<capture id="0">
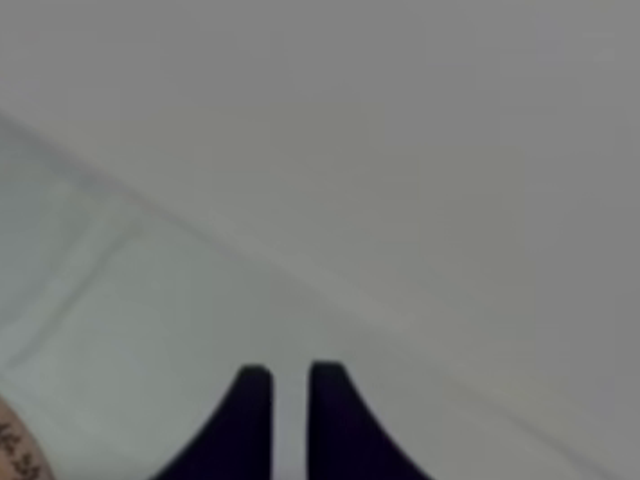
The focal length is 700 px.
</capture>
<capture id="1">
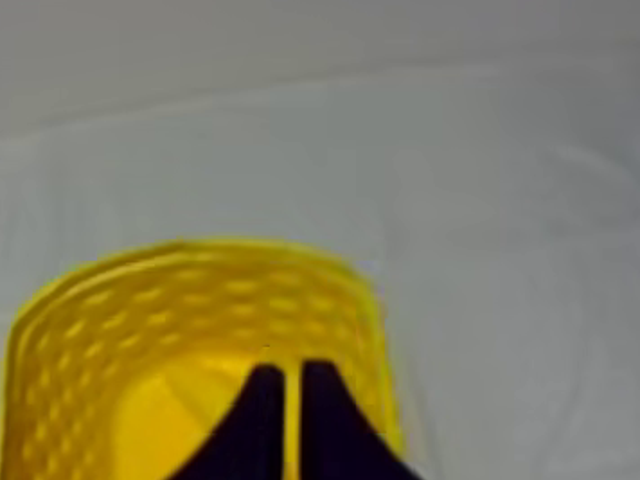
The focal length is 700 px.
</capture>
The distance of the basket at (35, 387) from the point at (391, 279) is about 237 millimetres.
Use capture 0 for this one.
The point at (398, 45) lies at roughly 424 millimetres from the camera.
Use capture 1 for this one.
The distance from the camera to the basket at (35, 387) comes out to 326 millimetres.
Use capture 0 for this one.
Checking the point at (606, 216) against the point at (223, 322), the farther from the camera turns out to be the point at (223, 322).
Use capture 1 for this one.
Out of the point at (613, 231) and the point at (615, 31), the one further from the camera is the point at (615, 31).
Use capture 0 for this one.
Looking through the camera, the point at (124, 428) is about 480 millimetres away.
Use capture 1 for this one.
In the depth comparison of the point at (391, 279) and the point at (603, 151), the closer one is the point at (391, 279).
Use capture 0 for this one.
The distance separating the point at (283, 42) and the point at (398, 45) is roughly 79 millimetres.
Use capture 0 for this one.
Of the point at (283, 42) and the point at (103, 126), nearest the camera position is the point at (283, 42).
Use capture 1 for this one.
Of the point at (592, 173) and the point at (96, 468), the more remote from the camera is the point at (592, 173).
